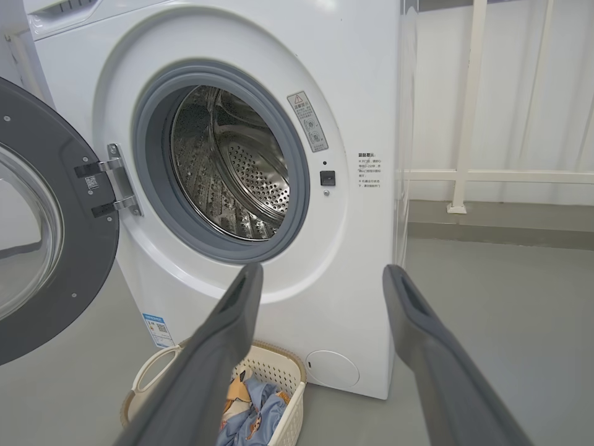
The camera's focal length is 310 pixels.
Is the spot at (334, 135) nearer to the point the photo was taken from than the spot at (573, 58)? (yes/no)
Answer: yes
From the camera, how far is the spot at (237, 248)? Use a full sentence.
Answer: The spot at (237, 248) has a depth from the camera of 57.9 cm.
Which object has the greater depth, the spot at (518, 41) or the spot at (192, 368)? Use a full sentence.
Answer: Of the spot at (518, 41) and the spot at (192, 368), the one with the larger depth is the spot at (518, 41).
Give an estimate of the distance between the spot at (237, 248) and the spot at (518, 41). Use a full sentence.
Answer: The distance separating the spot at (237, 248) and the spot at (518, 41) is roughly 105.6 cm.
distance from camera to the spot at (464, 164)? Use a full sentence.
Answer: The spot at (464, 164) has a depth from the camera of 106.7 cm.
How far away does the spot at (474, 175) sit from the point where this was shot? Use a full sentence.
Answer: The picture puts the spot at (474, 175) at a depth of 107.9 cm.
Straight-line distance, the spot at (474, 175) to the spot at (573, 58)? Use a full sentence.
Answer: Measured in 3D, the distance from the spot at (474, 175) to the spot at (573, 58) is 44.3 cm.
